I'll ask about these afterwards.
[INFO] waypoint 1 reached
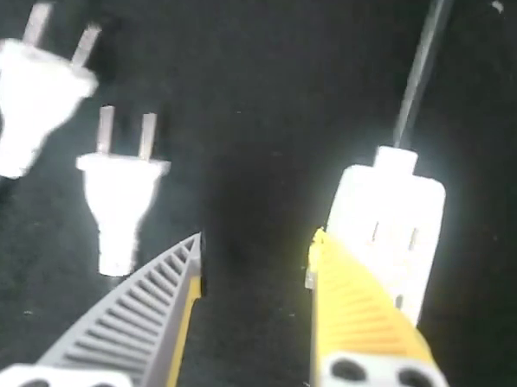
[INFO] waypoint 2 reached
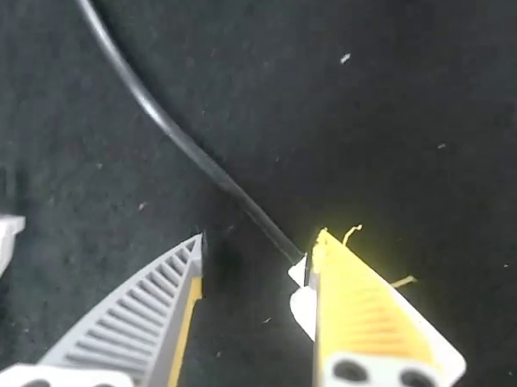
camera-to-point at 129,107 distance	4.9 in
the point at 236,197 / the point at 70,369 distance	2.8 in
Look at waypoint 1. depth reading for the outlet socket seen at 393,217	4.8 in
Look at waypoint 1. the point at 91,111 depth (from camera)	5.0 in
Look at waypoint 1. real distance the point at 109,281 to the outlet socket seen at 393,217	3.8 in
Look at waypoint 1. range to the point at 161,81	5.0 in
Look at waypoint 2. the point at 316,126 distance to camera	5.2 in
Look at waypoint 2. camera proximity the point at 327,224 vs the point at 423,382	The point at 423,382
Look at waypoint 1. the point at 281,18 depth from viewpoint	5.0 in
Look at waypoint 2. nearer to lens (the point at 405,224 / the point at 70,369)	The point at 70,369
